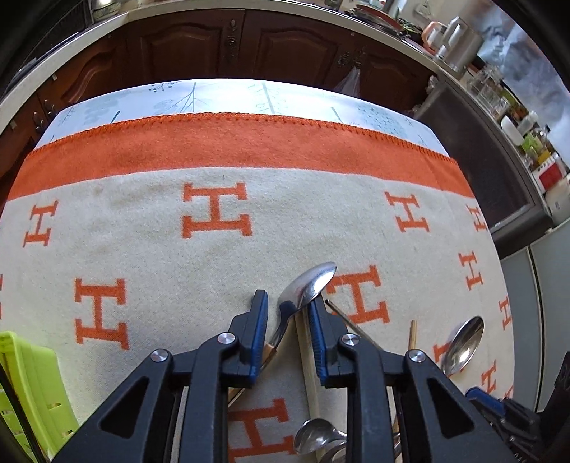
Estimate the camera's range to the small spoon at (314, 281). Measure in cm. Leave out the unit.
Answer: 12.7
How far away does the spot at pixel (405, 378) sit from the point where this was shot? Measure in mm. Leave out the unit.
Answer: 59
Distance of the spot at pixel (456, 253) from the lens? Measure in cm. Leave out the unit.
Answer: 18.9
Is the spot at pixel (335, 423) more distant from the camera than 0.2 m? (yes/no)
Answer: no
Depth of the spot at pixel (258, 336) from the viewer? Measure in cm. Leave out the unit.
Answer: 8.3
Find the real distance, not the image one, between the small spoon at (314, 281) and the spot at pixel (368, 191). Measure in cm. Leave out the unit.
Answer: 10.8
